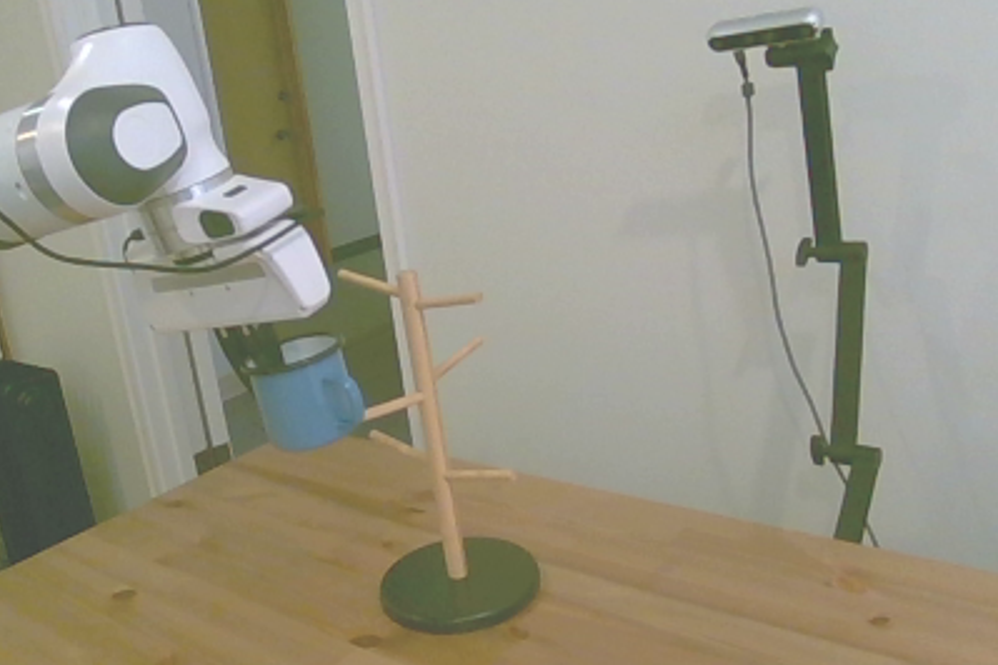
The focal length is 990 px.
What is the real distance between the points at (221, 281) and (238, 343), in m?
0.07
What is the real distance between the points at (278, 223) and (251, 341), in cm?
11.8
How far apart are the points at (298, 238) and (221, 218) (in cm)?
6.2
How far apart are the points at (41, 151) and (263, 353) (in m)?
0.25
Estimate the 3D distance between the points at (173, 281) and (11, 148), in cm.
19.6
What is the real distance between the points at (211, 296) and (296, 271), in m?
0.10
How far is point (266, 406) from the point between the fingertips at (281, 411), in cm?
1.6
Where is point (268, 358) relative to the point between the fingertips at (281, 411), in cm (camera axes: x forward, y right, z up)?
-3.3, -0.5, 4.8
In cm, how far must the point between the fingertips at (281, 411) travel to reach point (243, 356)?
6.3
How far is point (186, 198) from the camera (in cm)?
78.0
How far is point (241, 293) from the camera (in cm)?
81.7
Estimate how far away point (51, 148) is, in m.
0.68
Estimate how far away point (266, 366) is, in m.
0.85
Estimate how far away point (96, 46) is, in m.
0.74
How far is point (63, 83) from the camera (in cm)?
71.5
